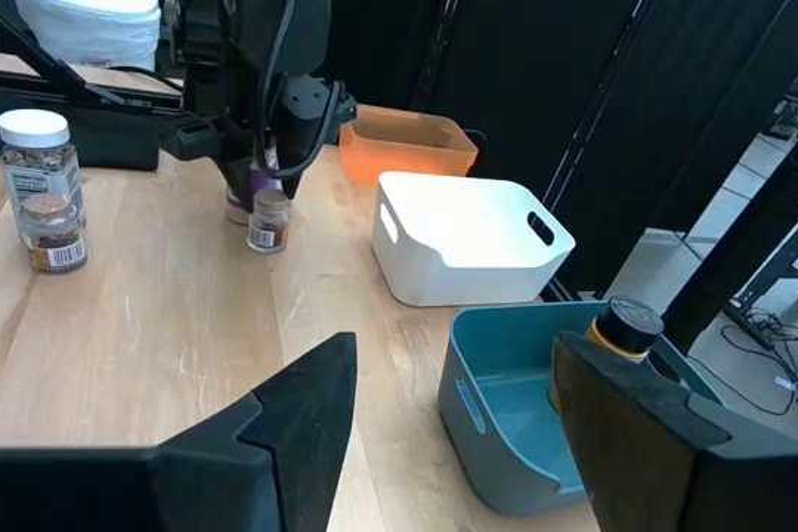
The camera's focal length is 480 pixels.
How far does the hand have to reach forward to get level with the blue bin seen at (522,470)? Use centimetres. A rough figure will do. 13
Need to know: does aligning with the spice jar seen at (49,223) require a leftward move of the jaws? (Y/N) Y
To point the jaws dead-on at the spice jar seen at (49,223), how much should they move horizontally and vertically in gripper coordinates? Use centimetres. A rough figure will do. left: 29 and down: 4
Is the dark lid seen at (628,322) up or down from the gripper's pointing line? down
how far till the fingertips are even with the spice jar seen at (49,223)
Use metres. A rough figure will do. 0.26
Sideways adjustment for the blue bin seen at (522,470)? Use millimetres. right: 56
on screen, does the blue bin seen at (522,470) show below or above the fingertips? below
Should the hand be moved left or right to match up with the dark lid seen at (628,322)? right
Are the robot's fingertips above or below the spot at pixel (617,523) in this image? above
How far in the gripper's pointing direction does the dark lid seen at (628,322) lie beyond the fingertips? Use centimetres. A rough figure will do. 23
